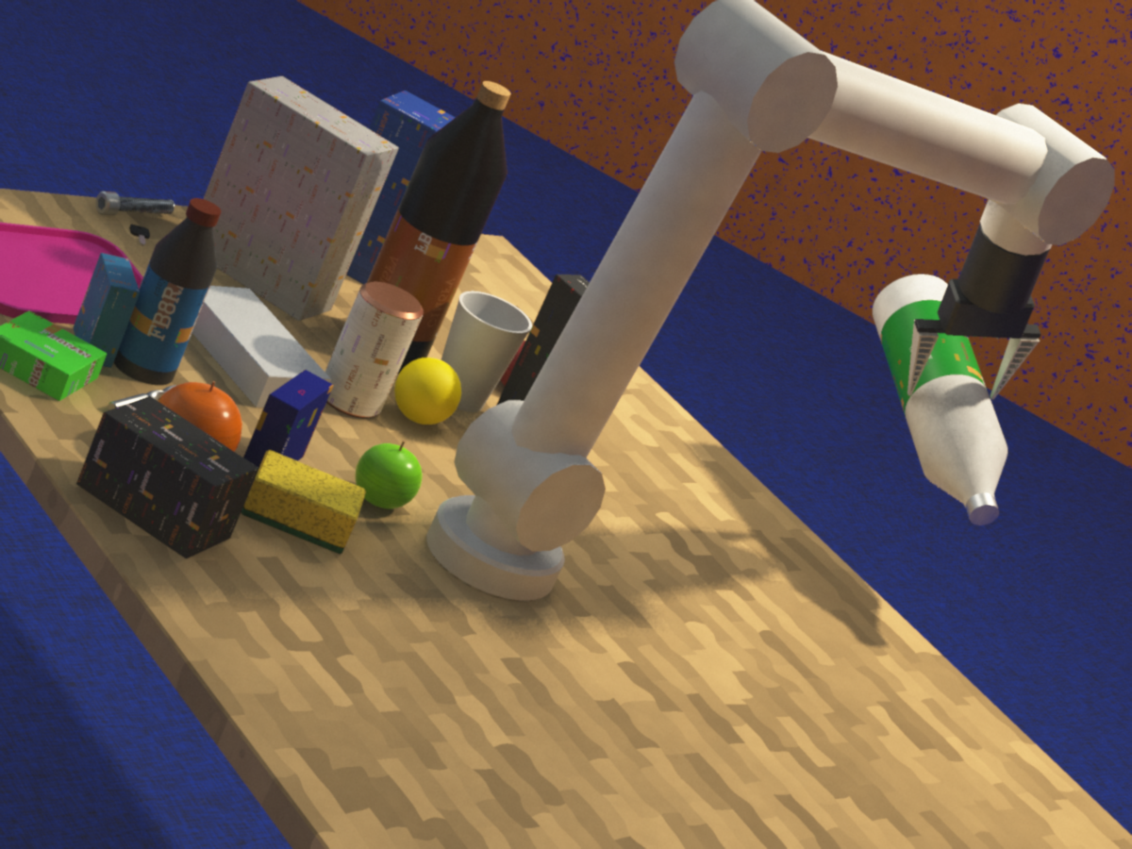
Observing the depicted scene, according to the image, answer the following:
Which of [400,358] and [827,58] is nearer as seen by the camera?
[827,58]

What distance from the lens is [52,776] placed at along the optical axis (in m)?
3.058

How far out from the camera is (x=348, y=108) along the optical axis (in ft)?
18.059

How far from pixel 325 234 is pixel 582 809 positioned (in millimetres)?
790

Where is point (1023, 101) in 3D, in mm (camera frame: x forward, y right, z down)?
(5422, 972, -686)

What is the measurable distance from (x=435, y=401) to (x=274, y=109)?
354 mm

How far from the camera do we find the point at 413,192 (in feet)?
8.423

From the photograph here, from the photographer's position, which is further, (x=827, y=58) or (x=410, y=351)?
(x=410, y=351)

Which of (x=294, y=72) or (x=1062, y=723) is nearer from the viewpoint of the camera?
(x=1062, y=723)

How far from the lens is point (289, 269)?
2.637 m

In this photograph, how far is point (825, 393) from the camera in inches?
204.15

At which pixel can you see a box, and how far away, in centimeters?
(294, 195), 261.5 centimeters

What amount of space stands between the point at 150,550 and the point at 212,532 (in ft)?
0.188

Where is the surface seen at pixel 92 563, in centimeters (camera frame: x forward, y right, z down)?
(211.8, -39.2, 11.5)

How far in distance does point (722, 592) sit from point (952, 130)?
513 mm

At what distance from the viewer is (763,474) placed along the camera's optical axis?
4705 millimetres

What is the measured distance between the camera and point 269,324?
252.3 centimetres

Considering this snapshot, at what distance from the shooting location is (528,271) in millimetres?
3030
